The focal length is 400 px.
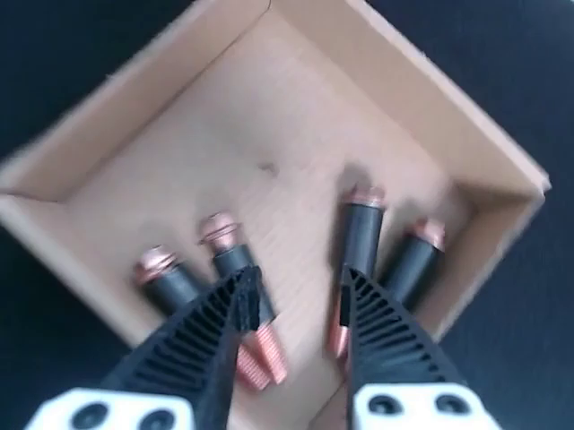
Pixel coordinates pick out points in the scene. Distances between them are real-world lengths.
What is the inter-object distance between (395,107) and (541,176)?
7.5 centimetres

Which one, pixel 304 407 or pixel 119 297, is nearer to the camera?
pixel 119 297

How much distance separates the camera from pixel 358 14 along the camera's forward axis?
0.585 feet

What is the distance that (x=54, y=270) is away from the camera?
0.615 feet

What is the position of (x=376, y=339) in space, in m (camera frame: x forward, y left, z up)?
(0.096, -0.019, -0.029)

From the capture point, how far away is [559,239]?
0.227m

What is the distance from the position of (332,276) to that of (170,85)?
0.121 m

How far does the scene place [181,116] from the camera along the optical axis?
200mm

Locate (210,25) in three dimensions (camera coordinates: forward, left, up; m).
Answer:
(0.181, 0.038, 0.085)

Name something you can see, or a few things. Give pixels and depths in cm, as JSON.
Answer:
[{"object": "cardboard box", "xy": [421, 99], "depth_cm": 19.1}]

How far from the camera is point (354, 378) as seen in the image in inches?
3.30

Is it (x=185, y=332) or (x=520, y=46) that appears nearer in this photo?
(x=185, y=332)

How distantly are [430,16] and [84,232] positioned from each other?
0.215 m

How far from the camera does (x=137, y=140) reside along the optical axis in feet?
0.643

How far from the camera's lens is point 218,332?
100 mm

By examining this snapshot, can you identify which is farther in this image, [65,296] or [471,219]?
[471,219]

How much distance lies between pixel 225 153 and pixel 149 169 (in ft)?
0.122

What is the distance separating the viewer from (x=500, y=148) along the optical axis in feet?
0.593
